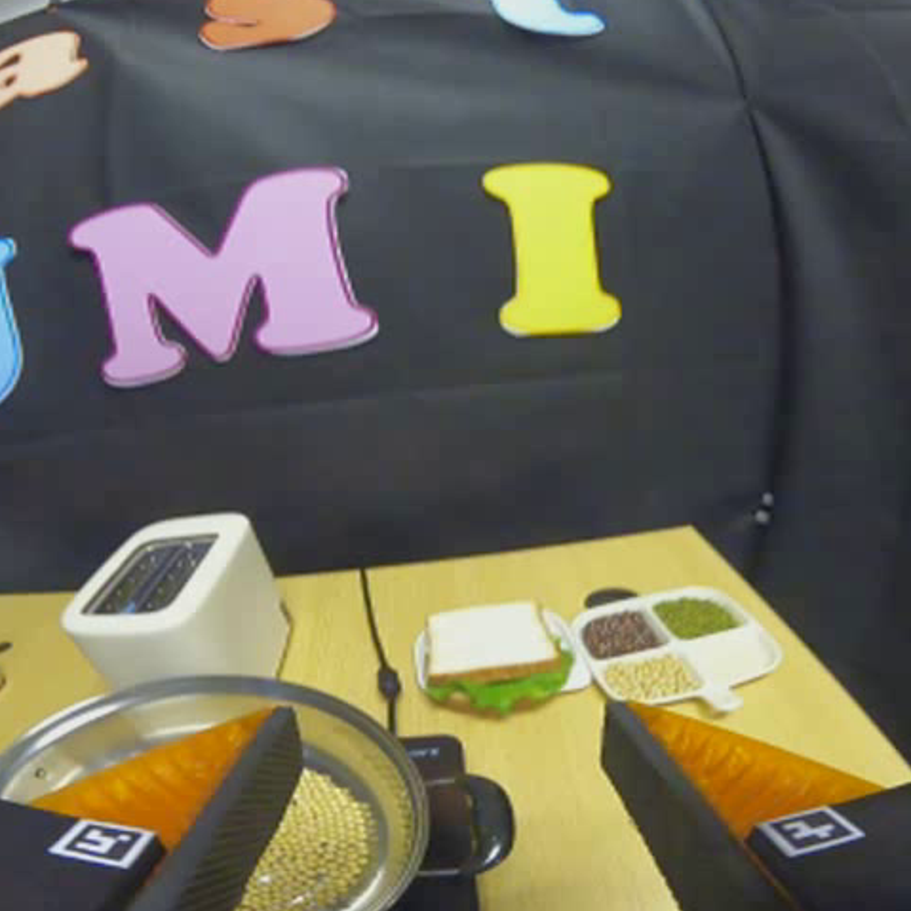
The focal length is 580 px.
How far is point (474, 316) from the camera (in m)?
0.64
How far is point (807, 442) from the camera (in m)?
0.71
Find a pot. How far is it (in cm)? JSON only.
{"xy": [156, 710], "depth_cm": 32.5}
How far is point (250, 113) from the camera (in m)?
0.48
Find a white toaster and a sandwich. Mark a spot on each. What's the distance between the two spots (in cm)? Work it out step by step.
White toaster: pixel (174, 615), depth ≈ 35.7 cm
Sandwich: pixel (493, 668), depth ≈ 38.7 cm
Gap in the image plane ≈ 22.2 cm
Depth gap = 38.7 - 35.7 = 3.0 cm
Distance = √(gap in the image plane² + depth gap²) = √(22.2² + 3.0²) = 22.4 cm
